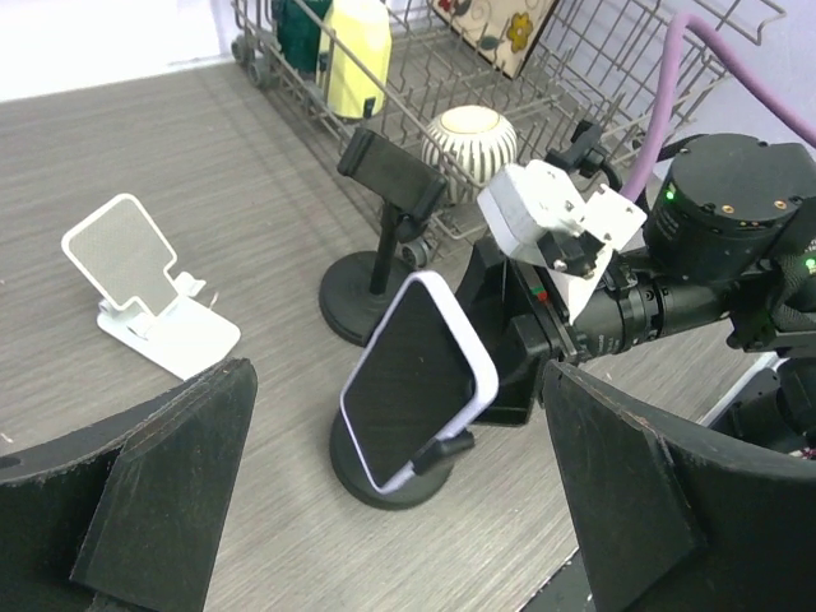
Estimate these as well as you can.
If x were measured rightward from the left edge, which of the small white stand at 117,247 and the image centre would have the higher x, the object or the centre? The centre.
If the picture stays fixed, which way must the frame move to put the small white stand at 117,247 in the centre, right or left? Left.
